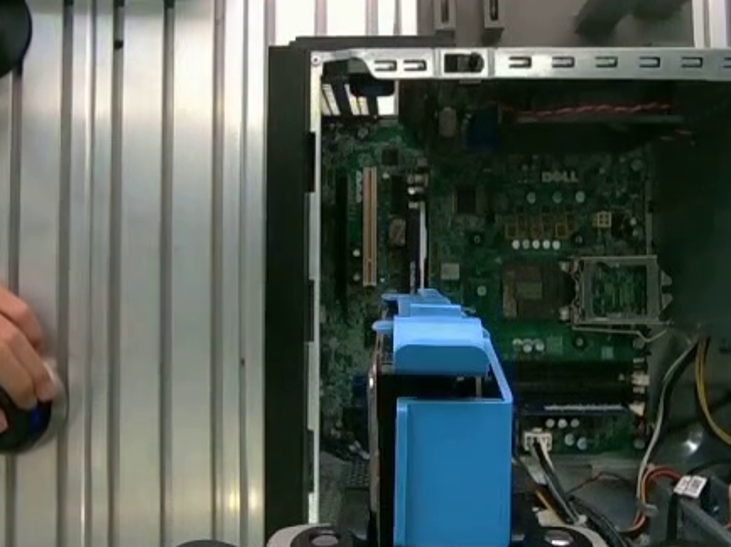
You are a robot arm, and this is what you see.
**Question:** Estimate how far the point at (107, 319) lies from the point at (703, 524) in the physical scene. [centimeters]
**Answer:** about 43 centimeters

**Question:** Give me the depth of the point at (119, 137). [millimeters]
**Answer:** about 522 millimeters

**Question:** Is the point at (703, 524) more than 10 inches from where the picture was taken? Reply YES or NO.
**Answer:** YES

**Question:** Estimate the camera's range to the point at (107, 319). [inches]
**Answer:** about 21 inches

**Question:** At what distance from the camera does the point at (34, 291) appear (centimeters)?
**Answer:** about 52 centimeters

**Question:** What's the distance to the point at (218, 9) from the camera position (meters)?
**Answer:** about 0.52 meters

